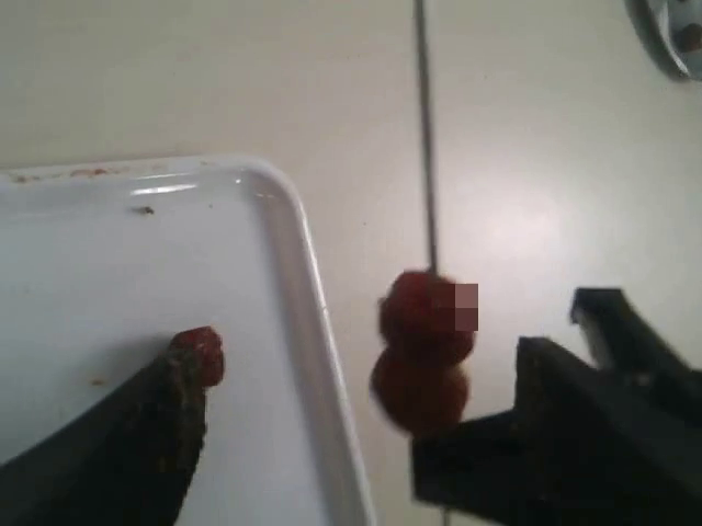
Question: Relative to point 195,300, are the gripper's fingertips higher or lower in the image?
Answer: lower

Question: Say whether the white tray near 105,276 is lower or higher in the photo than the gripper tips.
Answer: higher

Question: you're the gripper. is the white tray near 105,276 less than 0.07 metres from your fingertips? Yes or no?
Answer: no

